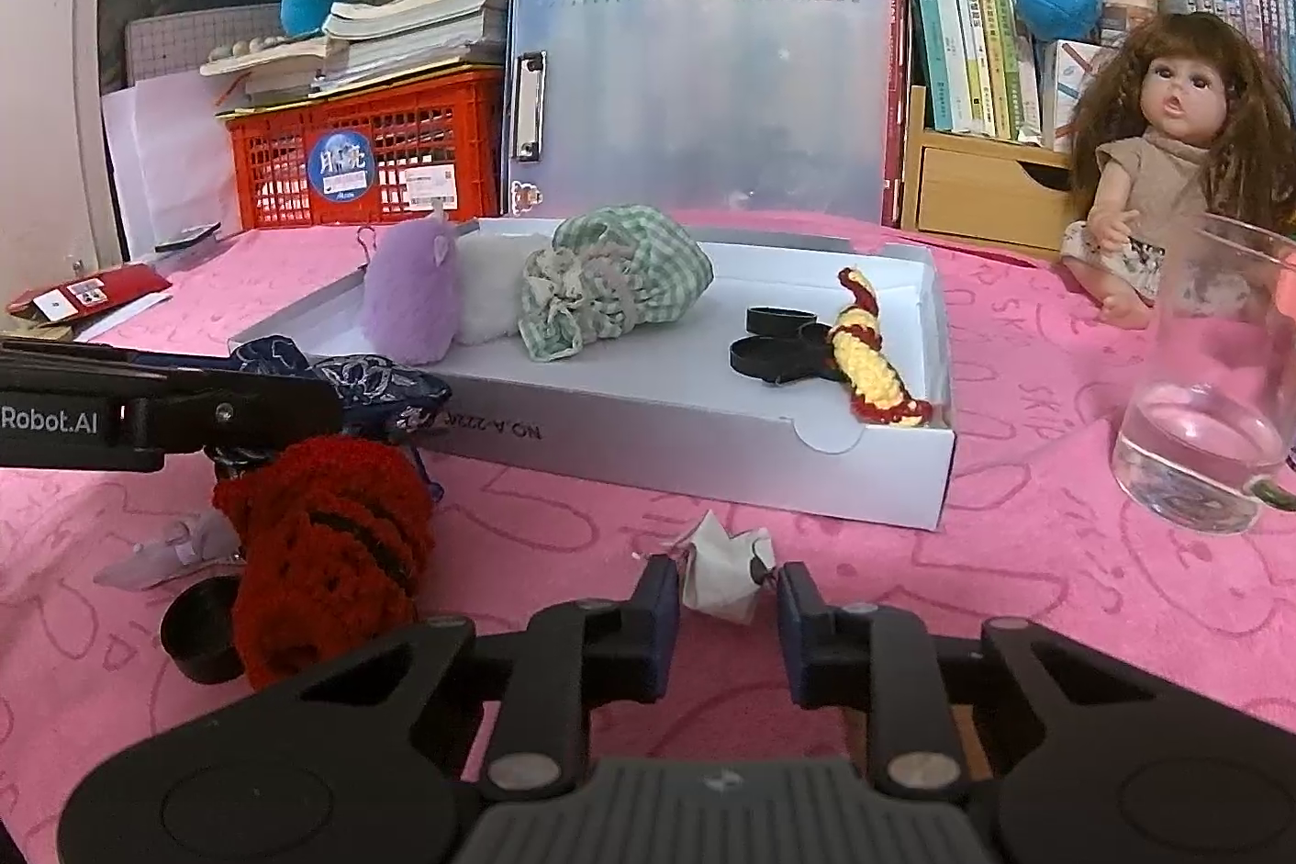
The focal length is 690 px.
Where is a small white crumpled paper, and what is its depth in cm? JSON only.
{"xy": [726, 575], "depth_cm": 14.0}
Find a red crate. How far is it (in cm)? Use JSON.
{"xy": [368, 156], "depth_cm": 59.5}
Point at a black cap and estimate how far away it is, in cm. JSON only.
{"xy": [196, 637], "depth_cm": 14.2}
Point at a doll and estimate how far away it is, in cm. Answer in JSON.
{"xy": [1184, 175], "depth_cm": 38.5}
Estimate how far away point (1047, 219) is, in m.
0.50
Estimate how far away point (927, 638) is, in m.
0.08
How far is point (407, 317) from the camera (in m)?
0.28
